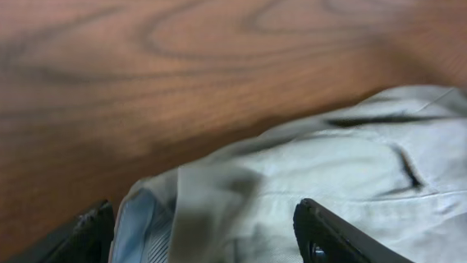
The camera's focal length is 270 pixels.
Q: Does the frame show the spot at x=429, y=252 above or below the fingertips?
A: Below
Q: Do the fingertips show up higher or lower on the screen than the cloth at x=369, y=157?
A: Lower
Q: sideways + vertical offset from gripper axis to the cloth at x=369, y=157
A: 10.8 cm right, then 2.7 cm down
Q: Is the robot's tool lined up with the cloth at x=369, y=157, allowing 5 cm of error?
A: No
